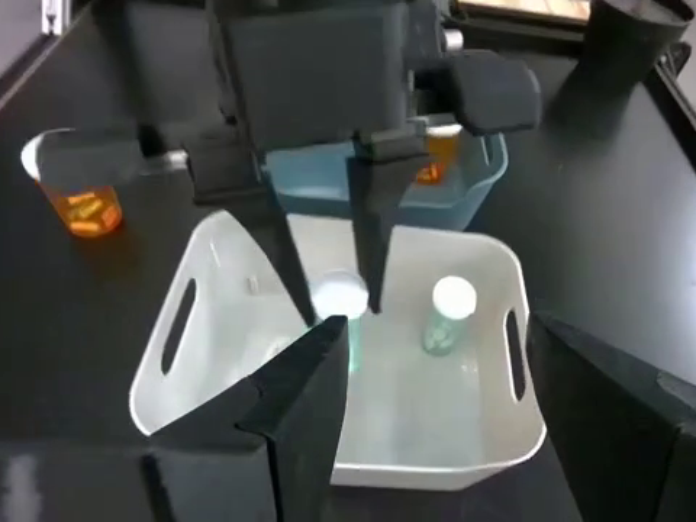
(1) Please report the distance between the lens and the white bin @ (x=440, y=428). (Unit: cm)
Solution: 29.1 centimetres
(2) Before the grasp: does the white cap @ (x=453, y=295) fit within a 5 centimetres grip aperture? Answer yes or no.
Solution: Yes
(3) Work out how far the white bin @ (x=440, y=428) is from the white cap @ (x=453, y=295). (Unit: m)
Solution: 0.085 metres
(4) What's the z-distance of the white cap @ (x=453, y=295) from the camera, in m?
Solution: 0.281 metres
